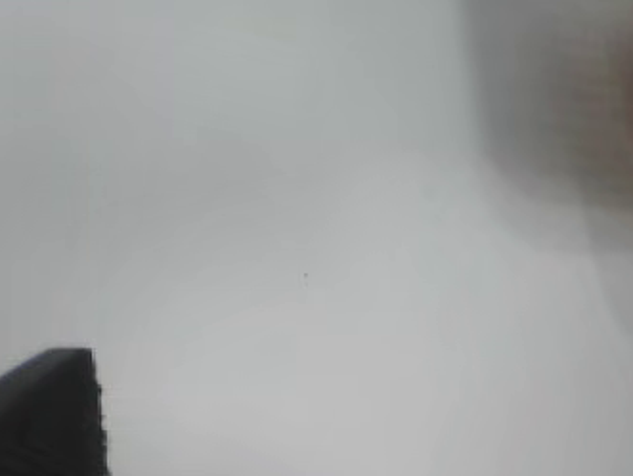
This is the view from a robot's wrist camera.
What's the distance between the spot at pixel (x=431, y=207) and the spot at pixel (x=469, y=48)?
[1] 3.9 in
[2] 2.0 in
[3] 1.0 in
[1] 3.9 in
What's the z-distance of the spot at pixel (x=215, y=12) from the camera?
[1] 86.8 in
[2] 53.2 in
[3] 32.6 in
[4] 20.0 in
[4] 20.0 in
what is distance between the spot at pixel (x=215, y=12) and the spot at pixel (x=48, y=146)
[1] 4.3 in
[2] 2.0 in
[1] 4.3 in
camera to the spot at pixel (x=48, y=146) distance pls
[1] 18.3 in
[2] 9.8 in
[1] 18.3 in
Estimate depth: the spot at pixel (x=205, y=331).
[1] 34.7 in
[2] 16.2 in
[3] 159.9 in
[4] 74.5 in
[2] 16.2 in
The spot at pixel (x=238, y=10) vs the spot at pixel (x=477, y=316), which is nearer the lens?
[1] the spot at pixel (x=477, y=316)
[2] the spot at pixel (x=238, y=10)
[1] the spot at pixel (x=477, y=316)
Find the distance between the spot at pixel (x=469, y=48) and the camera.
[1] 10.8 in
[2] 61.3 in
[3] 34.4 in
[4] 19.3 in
[4] 19.3 in
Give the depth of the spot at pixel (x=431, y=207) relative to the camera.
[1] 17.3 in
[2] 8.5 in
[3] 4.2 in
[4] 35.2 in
[1] 17.3 in
